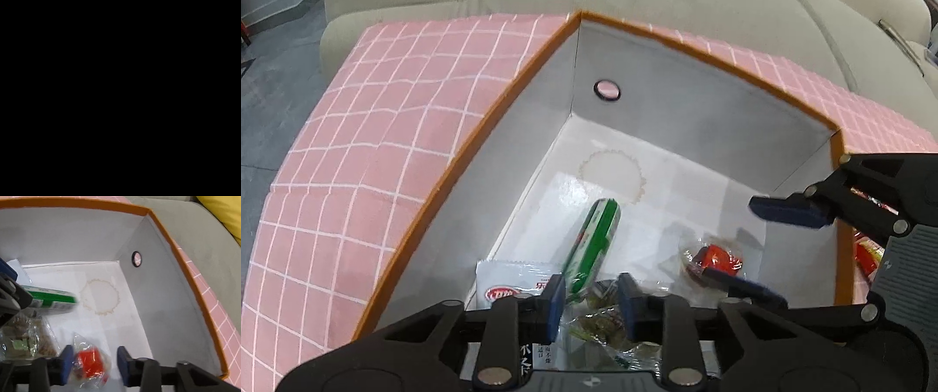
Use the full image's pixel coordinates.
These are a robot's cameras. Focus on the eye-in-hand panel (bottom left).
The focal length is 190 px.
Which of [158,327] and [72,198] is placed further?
[158,327]

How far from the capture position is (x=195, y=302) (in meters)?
0.183

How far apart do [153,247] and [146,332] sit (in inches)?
4.55

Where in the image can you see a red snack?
(90,362)

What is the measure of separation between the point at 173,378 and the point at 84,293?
192 millimetres

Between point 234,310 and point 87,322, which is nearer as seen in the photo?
point 87,322

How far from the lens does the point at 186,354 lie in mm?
193

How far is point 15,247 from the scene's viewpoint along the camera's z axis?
200 mm

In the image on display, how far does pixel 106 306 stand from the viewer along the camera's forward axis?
26.1 cm

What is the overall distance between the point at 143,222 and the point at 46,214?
4.86 inches

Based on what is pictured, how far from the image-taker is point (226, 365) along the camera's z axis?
0.147 meters

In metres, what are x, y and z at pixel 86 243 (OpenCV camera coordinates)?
(-0.046, -0.069, 0.246)

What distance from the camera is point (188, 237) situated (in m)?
0.482

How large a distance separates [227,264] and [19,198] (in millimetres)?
546

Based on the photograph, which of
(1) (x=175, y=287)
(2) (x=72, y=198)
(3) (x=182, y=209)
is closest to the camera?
(2) (x=72, y=198)

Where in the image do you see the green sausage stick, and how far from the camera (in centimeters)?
[51,300], 19.2 centimeters

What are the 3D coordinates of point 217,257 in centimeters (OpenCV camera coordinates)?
(28.5, -10.7, 48.7)

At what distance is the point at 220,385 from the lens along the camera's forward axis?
6.4 cm

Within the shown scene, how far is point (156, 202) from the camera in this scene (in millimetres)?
544
